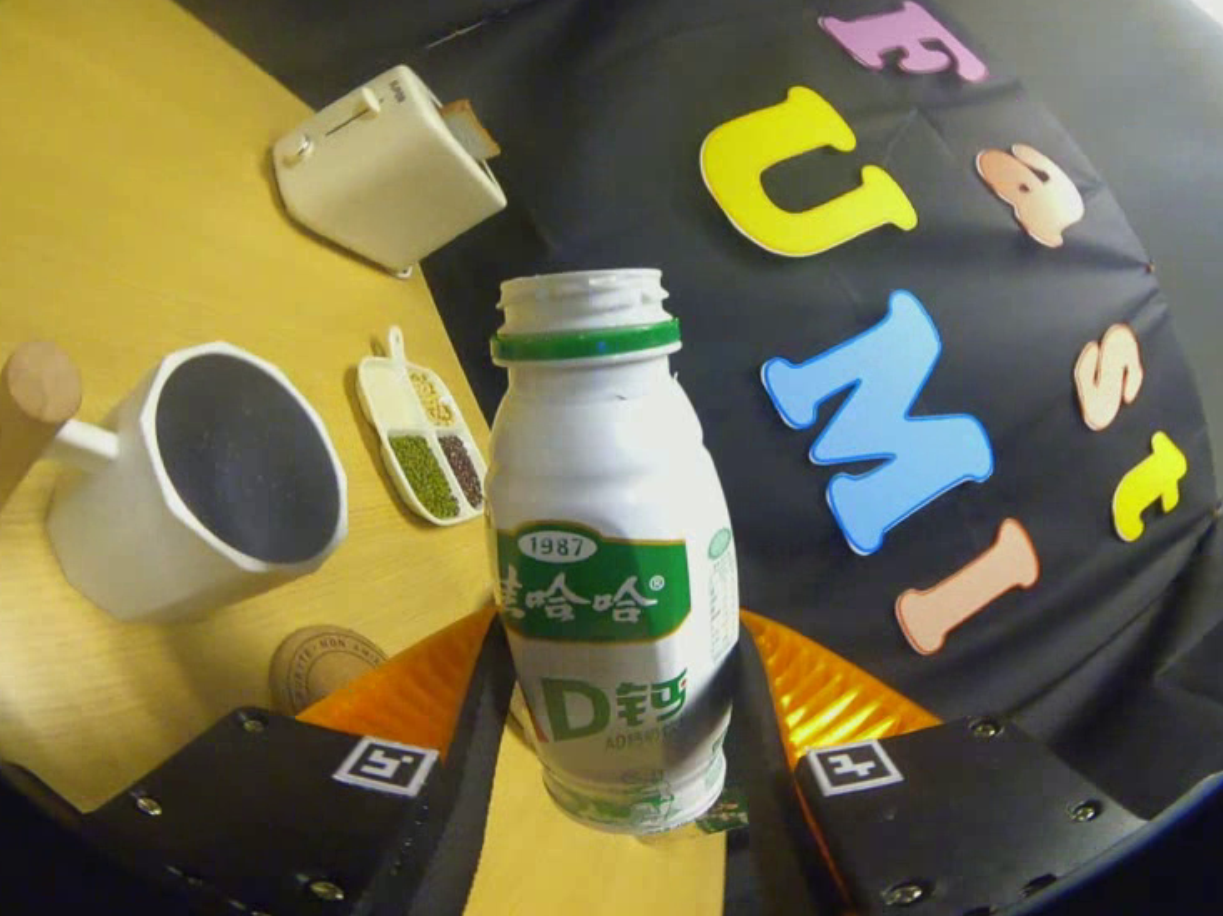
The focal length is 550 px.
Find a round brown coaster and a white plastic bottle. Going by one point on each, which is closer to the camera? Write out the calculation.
Round brown coaster: at (321, 663), depth ~ 20.0 cm
White plastic bottle: at (609, 533), depth ~ 9.4 cm
Compare the depths: 9.4 < 20.0
Closer to the camera: white plastic bottle
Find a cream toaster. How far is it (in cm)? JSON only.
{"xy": [387, 169], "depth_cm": 42.6}
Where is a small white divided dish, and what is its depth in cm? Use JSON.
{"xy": [419, 441], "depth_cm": 45.0}
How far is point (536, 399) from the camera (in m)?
0.10
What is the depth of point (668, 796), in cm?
10.7
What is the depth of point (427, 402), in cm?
50.6
